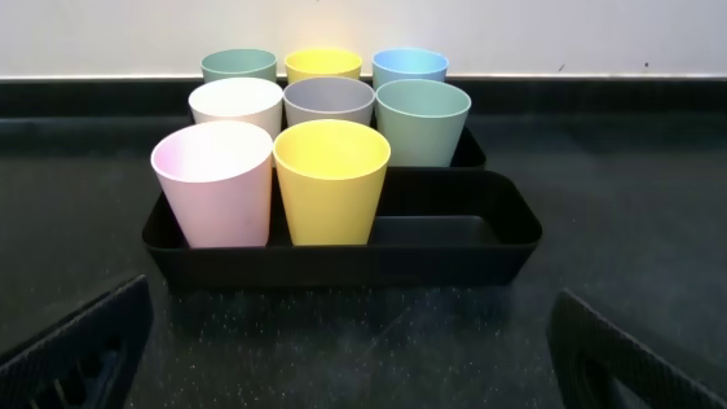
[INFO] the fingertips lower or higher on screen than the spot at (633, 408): higher
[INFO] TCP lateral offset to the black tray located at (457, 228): 88 mm to the right
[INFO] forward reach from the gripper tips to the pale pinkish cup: 193 mm
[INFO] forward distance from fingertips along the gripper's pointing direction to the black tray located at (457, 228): 215 mm
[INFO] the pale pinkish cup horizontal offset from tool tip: 94 mm to the left
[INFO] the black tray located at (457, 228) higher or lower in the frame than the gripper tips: higher
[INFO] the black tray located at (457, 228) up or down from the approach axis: down
